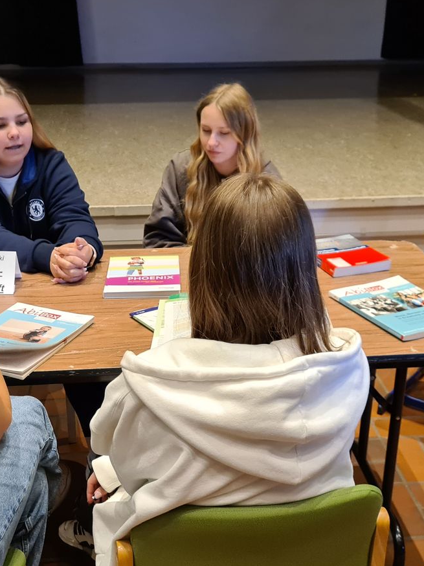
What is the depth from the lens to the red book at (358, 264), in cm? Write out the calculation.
Opposite edges: (319, 266), (388, 257)
Physical span across the view: about 20.7 cm
Span in the image = sqrt((388 - 319)^2 + (266 - 257)^2) = 70 px
Focal length: about 670 px
Distance = focal length * physical span / span in the image = 670 * 20.7 / 70 = 198.1 cm
